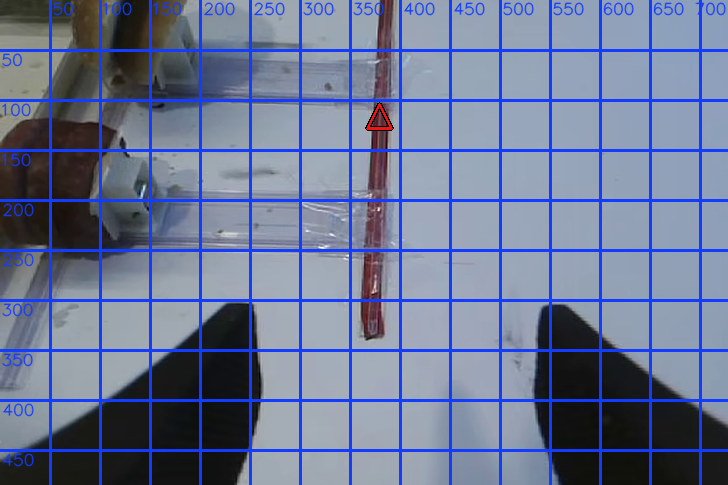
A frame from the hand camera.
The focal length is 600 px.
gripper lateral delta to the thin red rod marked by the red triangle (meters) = left 0.010
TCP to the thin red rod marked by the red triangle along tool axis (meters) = 0.274
